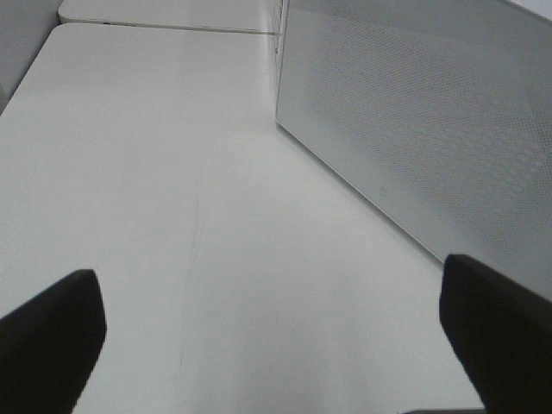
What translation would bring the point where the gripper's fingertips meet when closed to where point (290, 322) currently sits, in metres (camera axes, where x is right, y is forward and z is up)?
(0.014, 0.261, -0.088)

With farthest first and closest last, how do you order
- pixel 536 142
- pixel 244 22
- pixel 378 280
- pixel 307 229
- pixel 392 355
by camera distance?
pixel 244 22 → pixel 307 229 → pixel 378 280 → pixel 392 355 → pixel 536 142

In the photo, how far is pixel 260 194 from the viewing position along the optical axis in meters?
0.480

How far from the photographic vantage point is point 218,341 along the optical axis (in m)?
0.366

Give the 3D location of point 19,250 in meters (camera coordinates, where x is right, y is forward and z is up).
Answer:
(-0.243, 0.411, -0.060)

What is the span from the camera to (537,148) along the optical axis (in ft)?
0.982

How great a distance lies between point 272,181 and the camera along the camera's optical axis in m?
0.494

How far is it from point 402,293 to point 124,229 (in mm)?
282

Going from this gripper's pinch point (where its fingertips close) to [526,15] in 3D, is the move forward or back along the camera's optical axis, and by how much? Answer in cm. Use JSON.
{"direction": "forward", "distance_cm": 14.5}

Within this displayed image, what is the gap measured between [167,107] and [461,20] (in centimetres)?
38.4

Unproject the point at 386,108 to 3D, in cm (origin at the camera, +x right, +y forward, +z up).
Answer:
(10.4, 39.4, 7.4)

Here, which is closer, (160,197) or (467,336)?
(467,336)

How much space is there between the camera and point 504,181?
13.04 inches

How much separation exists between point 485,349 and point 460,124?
273mm

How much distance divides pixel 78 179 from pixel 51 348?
0.418 meters

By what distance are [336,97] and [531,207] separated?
20.5cm

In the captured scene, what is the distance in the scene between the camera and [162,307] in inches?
15.07

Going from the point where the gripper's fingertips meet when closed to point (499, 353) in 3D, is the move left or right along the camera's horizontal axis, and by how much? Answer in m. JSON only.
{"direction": "right", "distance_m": 0.050}

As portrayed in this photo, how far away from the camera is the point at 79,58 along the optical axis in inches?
24.82

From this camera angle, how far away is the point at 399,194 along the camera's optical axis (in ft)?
1.421

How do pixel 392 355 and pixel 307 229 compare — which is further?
pixel 307 229

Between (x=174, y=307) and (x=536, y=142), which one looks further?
(x=174, y=307)

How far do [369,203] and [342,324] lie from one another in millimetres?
152

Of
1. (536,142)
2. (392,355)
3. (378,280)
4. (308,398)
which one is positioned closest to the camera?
(536,142)

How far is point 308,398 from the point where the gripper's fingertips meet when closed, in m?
0.260

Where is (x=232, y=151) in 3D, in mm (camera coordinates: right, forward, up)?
(-52, 523, 45)

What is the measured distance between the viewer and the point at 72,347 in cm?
10.4
